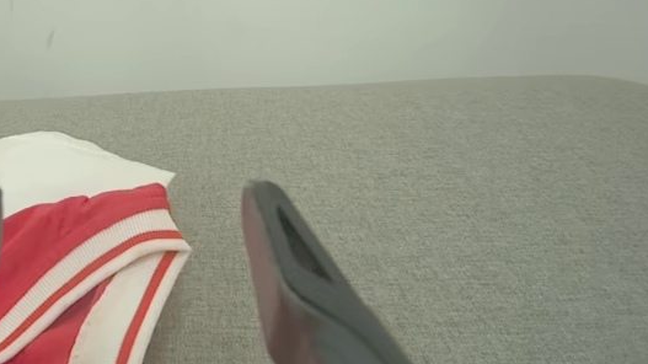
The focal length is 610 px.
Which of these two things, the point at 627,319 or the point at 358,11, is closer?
the point at 627,319

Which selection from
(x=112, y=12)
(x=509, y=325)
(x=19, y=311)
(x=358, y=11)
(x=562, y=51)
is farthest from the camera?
(x=562, y=51)

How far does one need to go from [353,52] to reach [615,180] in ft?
0.986

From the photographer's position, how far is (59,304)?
0.189 meters

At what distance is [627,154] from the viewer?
1.284 feet

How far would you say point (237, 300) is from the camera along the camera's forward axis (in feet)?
0.794

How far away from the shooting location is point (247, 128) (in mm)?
378

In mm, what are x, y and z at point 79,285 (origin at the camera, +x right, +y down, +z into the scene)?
(-82, 36, 193)

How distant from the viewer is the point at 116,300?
0.624 feet

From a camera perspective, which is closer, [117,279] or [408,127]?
[117,279]

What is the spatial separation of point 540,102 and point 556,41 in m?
0.216

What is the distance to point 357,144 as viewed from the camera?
0.367 m

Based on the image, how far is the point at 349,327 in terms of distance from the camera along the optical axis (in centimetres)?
8.3

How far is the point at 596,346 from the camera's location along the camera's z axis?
0.249 m

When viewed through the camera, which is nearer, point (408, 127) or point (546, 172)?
point (546, 172)

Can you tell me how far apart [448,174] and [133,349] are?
0.707 ft

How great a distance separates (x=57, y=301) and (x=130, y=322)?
3.0 centimetres

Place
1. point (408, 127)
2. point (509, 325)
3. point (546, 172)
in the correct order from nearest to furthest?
point (509, 325)
point (546, 172)
point (408, 127)

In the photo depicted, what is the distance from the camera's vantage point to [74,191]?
0.248 m

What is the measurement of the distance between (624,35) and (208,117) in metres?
0.440

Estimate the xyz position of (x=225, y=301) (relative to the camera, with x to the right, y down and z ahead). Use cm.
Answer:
(-3.8, 4.9, 24.0)

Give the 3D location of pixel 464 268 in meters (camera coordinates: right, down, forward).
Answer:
(0.057, 0.037, 0.277)

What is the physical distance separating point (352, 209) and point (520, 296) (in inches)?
3.16
